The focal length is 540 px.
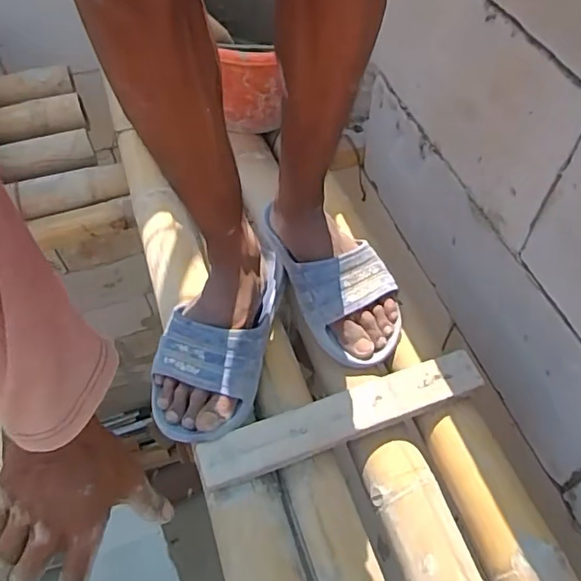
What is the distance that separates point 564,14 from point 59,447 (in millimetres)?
493

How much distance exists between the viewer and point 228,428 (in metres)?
0.548

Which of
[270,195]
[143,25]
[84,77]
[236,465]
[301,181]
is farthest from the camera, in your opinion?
[84,77]

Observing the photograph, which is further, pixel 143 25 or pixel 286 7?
pixel 286 7

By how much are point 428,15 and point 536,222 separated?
28.3 cm

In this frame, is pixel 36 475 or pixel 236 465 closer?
pixel 36 475

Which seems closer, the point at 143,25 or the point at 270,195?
the point at 143,25

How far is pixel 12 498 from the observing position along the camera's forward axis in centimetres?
39.8

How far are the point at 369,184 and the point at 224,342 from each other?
1.616ft

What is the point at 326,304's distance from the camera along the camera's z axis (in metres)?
0.607

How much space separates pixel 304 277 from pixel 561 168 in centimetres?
28.2

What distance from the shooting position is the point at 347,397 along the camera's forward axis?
56.2cm

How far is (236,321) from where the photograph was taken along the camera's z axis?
0.571 m

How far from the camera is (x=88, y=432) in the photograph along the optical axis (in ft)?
1.236

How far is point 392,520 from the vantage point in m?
0.526

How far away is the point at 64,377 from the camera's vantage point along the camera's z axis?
0.343m

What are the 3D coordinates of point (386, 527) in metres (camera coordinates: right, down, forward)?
(0.095, 0.234, 0.531)

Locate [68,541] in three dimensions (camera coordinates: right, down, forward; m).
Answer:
(-0.165, 0.187, 0.400)

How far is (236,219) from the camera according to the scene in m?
0.562

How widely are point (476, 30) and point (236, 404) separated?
457 mm

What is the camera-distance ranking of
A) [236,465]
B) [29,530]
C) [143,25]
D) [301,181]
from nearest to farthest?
[143,25] → [29,530] → [236,465] → [301,181]

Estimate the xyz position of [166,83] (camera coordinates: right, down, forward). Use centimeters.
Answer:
(-9.3, -15.5, 40.1)

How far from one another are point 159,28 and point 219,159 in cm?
12.4
